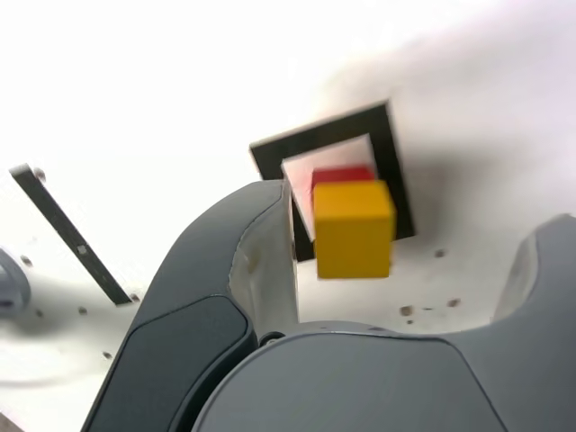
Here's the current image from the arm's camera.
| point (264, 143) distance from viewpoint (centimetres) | 24.4 |
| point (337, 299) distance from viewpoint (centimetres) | 31.0 |
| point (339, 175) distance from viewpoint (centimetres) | 23.9 |
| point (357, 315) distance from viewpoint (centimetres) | 31.7 |
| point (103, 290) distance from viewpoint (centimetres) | 33.2 |
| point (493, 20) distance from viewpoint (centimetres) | 19.5 |
